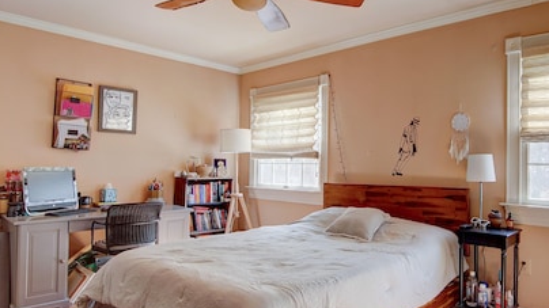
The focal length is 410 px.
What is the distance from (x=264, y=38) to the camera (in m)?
4.39

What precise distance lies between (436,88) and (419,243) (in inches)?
58.1

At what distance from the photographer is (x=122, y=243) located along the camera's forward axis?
3684 mm

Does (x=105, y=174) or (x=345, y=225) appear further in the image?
(x=105, y=174)

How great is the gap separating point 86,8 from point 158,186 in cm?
198

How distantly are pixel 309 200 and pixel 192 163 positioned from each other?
1587 millimetres

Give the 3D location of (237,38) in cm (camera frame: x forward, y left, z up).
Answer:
(442, 37, 123)

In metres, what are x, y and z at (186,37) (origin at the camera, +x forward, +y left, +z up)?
(4.48, 0.89, 1.23)

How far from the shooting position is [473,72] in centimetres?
328

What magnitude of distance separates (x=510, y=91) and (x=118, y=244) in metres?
3.49

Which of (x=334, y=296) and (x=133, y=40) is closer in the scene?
(x=334, y=296)

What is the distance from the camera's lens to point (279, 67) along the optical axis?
5.20 m

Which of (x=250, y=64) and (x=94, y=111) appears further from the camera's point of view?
(x=250, y=64)

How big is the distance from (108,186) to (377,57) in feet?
10.3

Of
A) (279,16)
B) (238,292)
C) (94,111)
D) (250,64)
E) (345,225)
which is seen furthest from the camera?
(250,64)

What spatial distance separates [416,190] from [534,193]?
38.3 inches

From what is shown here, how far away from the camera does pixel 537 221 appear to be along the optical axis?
2.85 metres

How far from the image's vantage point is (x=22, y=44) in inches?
166

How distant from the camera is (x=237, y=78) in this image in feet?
19.0

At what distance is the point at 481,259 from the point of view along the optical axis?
3182 millimetres

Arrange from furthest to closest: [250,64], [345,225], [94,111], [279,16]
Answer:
[250,64]
[94,111]
[345,225]
[279,16]

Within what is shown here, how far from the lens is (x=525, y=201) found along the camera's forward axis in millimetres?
2949

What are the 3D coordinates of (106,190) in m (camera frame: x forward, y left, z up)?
(4.56, 1.72, -0.38)
